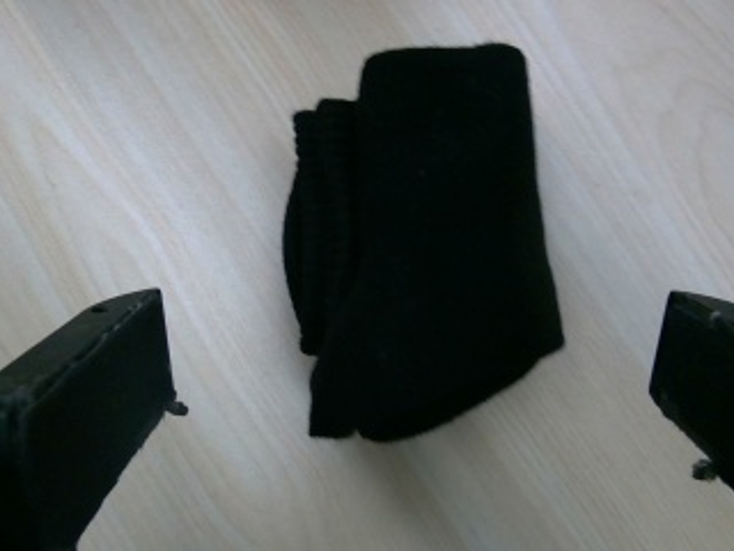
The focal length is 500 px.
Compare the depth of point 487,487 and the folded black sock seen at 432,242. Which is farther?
point 487,487
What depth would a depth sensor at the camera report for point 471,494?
6.4 inches
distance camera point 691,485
6.3 inches
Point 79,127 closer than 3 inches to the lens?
no
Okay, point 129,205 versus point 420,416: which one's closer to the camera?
point 420,416
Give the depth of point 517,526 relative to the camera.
6.3 inches
